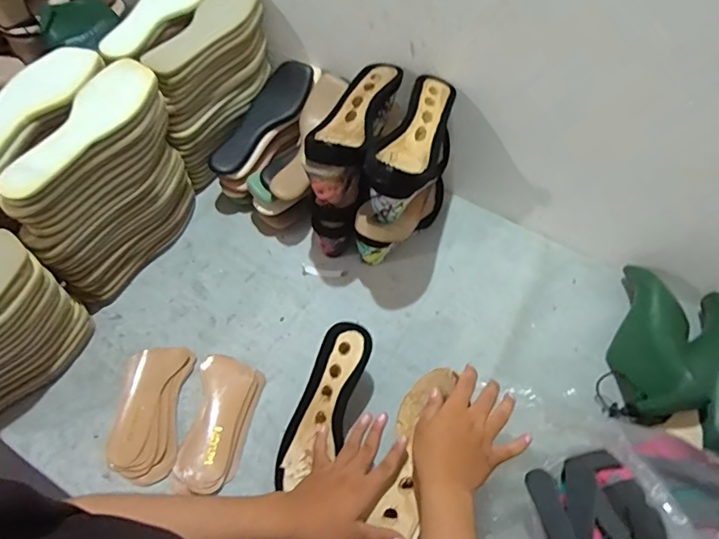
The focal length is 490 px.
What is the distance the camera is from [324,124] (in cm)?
68.0

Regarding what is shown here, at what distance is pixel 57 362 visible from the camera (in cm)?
63.6

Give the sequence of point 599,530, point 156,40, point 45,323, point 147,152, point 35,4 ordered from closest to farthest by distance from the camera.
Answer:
point 599,530
point 45,323
point 147,152
point 156,40
point 35,4

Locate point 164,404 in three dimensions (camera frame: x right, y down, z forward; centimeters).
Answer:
(-25.5, 17.6, 63.2)

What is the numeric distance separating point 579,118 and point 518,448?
1.456ft

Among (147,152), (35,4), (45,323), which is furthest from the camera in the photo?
(35,4)

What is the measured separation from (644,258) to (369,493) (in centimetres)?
56.0

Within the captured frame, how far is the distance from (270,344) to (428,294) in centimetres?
25.5

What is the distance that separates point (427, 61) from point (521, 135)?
175mm

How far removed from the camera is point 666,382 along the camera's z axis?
2.064ft

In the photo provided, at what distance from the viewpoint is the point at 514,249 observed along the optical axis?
83.5 cm

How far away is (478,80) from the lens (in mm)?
699

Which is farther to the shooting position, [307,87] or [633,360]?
[307,87]

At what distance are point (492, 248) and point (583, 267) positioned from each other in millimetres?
145

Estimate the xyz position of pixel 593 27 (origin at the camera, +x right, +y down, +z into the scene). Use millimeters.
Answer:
(274, -285, 590)

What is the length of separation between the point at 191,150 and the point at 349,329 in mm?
405

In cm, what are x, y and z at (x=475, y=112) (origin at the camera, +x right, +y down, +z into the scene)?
(17.9, -24.2, 76.8)

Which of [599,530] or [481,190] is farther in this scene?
[481,190]

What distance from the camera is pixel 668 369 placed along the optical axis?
24.93 inches

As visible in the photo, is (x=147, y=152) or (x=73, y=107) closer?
(x=73, y=107)

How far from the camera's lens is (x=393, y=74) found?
0.73 metres

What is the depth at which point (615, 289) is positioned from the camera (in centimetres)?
78.2

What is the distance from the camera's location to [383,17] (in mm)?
709
